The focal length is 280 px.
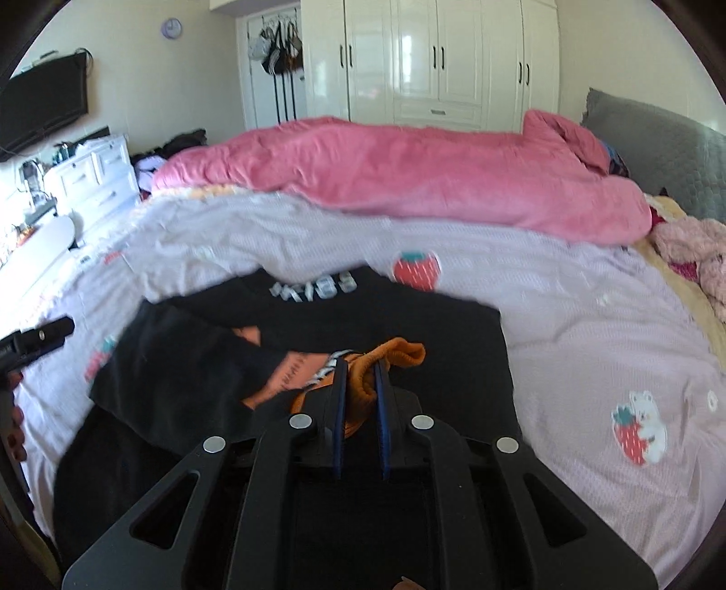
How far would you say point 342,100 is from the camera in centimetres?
204.2

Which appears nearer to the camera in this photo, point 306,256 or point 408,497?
point 408,497

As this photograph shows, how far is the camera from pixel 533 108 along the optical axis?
1731mm

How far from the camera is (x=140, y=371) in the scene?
19.3 centimetres

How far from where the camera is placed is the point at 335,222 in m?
0.428

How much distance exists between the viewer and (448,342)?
23.4 centimetres

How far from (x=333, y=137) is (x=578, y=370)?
1.814 ft

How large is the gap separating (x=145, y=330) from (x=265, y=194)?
0.380m

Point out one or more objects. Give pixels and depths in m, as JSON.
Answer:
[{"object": "pink quilt", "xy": [409, 177], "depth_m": 0.393}]

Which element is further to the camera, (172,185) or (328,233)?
(172,185)

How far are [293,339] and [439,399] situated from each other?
0.453 feet

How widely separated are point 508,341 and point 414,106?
8.190ft

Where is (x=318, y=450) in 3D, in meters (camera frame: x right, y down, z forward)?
(-0.011, 0.041, 0.066)

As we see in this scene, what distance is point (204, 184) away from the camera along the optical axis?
2.190ft

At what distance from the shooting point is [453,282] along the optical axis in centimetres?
31.0

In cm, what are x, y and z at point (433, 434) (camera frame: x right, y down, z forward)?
(2.0, 3.7, 6.8)

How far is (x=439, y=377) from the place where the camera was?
0.211m

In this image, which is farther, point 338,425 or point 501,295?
point 501,295
